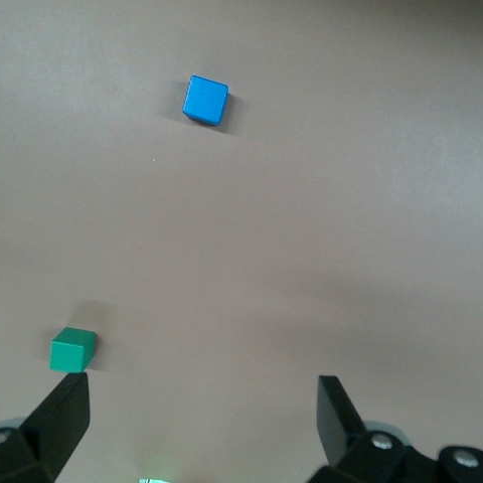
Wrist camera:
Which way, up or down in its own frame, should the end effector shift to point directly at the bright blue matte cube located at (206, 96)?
In the gripper frame, the vertical direction toward the bright blue matte cube located at (206, 96) is up.
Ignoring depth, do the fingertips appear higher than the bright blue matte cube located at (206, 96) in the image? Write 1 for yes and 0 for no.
0.
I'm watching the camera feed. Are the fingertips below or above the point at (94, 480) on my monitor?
In the shot, the fingertips are above the point at (94, 480).
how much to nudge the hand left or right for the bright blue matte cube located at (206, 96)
The left/right displacement of the bright blue matte cube located at (206, 96) relative to the tool tip is 2 centimeters to the left.
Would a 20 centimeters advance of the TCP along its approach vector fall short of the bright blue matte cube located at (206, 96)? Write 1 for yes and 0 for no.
1
